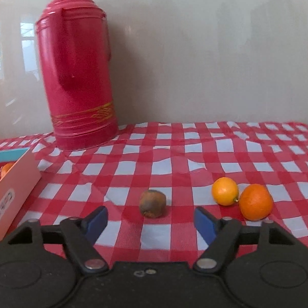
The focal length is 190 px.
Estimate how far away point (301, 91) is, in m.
0.370
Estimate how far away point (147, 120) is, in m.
0.473
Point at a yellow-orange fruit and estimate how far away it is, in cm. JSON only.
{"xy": [225, 190], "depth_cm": 19.3}
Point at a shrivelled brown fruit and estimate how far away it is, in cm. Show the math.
Position in the image: (153, 203)
Edges: (151, 218), (154, 189)
Size in pixels = sqrt((154 - 151)^2 + (218 - 189)^2) = 29 px
True size: about 3.0 cm
Distance from the camera = focal length * true size / size in pixels = 190 * 3.0 / 29 = 19.7 cm
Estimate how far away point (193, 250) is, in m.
0.160
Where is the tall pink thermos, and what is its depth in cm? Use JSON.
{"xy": [80, 75], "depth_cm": 29.5}
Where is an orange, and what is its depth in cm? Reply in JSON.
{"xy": [256, 202], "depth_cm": 16.5}
